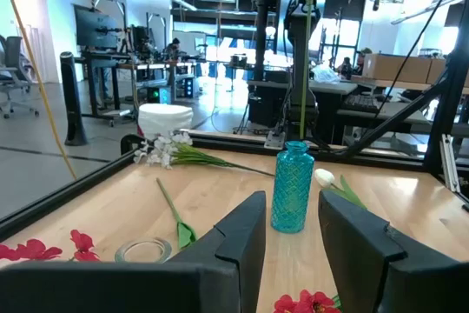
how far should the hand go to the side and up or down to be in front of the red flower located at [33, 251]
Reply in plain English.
For a straight-on approach to the red flower located at [33, 251], shift the end effector 211 mm to the left and 102 mm down.
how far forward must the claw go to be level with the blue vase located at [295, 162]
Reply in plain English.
The approach-axis offset between the TCP and the blue vase is 271 mm.
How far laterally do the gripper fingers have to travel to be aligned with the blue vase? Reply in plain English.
The TCP must translate sideways to align with the blue vase, by 30 mm to the right.
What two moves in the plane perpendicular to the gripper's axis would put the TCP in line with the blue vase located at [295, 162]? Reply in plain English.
Aligning the claw with the blue vase located at [295, 162] in the end effector's frame takes 30 mm to the right and 82 mm down.
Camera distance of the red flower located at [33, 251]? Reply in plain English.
The camera is separated from the red flower located at [33, 251] by 240 mm.
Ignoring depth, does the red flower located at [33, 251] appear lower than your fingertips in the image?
Yes.
